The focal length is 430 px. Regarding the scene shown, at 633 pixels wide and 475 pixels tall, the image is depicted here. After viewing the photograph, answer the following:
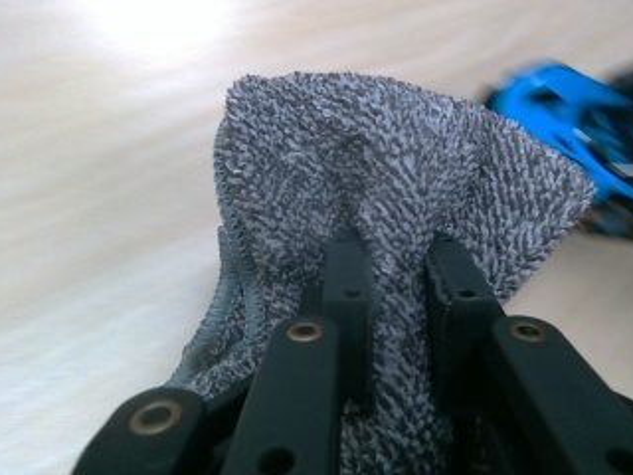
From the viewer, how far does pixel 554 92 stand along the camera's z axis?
0.532 feet

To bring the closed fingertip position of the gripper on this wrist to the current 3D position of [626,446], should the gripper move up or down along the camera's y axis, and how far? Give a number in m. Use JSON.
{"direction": "down", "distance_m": 0.017}

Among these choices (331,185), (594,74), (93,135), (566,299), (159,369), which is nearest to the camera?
(331,185)

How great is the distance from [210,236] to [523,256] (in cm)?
12.9

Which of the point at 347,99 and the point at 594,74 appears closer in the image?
the point at 347,99

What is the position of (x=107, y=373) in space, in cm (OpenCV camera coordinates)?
(-7.3, 4.8, 15.6)

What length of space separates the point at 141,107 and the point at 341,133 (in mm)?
142

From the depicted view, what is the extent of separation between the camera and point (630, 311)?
0.220 metres

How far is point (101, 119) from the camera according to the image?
0.649 feet

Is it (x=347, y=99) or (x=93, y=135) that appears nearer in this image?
(x=347, y=99)

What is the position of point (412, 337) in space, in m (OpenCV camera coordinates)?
(0.019, 0.020, 0.083)

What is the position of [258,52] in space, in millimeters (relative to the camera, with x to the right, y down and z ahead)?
(-31, -101, 236)

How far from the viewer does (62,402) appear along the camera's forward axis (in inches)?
5.89

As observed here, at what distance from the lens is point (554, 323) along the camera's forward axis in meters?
0.206

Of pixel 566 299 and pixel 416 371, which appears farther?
pixel 566 299

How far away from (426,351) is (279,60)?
20.0 centimetres

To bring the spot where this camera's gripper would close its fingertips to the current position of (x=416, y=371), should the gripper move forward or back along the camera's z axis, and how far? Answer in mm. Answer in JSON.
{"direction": "back", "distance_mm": 32}

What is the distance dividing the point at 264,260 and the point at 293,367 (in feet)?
0.135

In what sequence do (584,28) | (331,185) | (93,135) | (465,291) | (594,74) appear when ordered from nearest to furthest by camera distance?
(465,291) → (331,185) → (93,135) → (594,74) → (584,28)

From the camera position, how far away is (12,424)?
0.473 feet

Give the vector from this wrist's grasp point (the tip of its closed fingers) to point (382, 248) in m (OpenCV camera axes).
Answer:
(-0.004, -0.004, -0.021)

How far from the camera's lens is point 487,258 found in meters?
0.096

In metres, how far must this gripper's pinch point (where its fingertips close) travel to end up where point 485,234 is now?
0.026

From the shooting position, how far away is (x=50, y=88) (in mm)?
199

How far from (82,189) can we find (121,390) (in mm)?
84

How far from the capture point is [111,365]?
157 millimetres
